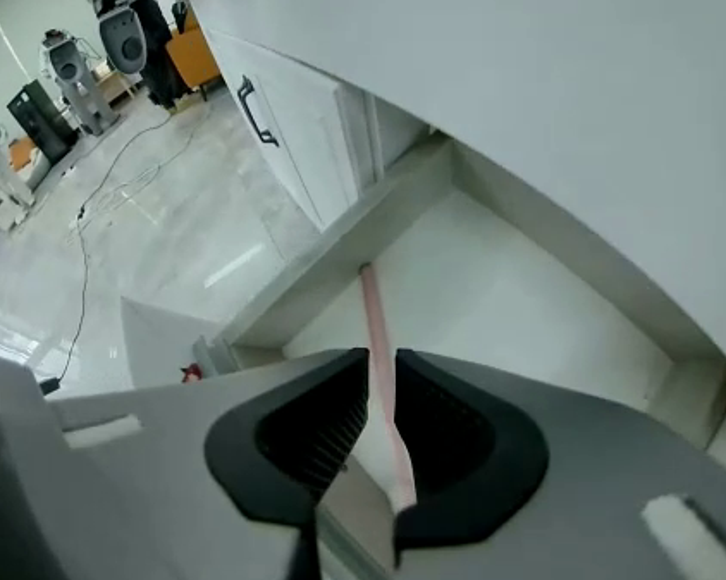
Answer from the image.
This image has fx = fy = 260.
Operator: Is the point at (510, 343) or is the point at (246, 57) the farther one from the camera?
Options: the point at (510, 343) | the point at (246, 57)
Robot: the point at (246, 57)
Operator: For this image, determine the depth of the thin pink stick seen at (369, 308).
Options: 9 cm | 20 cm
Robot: 20 cm
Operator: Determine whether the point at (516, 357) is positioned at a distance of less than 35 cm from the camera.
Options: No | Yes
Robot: Yes
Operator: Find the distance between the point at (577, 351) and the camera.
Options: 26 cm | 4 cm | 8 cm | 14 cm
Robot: 14 cm
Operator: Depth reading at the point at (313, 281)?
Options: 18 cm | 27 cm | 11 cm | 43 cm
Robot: 18 cm
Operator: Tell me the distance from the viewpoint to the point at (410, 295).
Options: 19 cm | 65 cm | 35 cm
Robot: 19 cm
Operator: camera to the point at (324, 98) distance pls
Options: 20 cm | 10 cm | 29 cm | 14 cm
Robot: 14 cm
